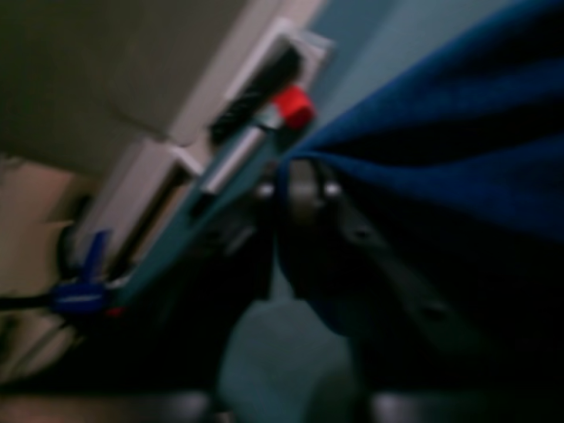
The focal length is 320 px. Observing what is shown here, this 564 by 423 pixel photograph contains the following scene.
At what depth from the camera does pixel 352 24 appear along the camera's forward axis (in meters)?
0.344

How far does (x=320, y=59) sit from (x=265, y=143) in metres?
0.112

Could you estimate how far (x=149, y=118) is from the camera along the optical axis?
449 millimetres

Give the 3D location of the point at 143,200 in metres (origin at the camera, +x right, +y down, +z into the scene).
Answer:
(-0.191, -0.016, 0.450)

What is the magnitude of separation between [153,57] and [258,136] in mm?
170

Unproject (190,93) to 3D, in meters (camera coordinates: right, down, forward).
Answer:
(-0.132, -0.171, 0.470)

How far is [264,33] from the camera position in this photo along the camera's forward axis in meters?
0.418

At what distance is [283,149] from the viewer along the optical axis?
363 millimetres

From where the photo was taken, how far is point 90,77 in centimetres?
37.4

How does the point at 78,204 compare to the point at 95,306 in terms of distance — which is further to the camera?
the point at 78,204

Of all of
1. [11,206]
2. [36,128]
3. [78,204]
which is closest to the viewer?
[36,128]

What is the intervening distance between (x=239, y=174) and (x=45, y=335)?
461 mm

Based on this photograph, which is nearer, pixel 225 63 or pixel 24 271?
pixel 225 63

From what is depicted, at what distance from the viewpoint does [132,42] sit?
1.254 feet

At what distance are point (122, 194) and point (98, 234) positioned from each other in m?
0.066

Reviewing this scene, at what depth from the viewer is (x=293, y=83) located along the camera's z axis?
14.42 inches

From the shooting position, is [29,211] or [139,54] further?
[29,211]

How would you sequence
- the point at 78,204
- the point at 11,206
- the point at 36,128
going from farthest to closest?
the point at 11,206
the point at 78,204
the point at 36,128

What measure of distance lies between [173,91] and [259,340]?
347 millimetres

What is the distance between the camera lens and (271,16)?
0.416 metres

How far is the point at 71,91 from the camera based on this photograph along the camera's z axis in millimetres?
369

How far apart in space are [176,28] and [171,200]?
0.218 meters

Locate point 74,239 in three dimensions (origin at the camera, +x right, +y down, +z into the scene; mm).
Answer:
(-301, 42, 476)
